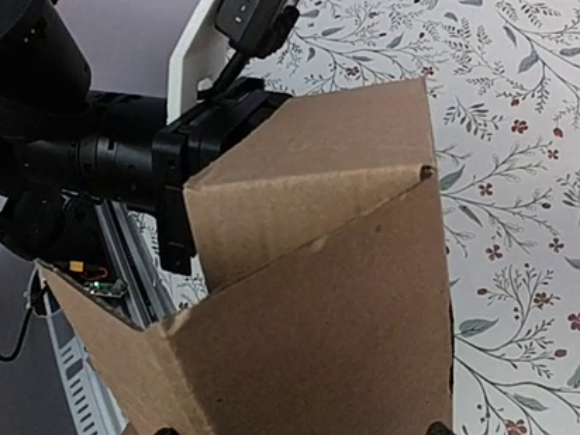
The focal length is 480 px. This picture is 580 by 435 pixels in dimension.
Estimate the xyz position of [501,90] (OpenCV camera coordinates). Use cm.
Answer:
(21.9, -13.0, 45.2)

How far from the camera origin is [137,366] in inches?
3.56

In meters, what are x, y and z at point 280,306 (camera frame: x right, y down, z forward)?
(-0.002, 0.016, 0.084)

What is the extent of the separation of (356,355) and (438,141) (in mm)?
392

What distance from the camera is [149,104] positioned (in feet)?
0.711

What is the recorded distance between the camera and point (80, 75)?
0.197 m

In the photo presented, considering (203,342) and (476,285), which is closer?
(203,342)

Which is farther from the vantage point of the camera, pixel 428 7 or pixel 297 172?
pixel 428 7

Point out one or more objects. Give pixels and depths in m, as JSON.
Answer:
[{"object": "folded panel", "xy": [320, 331], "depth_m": 0.091}]

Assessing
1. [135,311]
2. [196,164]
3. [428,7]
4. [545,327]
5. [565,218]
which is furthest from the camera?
[428,7]

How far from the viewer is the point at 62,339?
51.0 centimetres

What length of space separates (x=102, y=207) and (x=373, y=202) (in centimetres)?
53.8

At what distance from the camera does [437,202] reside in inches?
3.90

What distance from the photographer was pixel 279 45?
0.630ft

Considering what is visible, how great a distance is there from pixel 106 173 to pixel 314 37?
0.462 m

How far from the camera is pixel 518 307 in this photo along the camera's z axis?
0.349 m

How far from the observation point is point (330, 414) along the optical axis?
98mm

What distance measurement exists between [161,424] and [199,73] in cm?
14.4
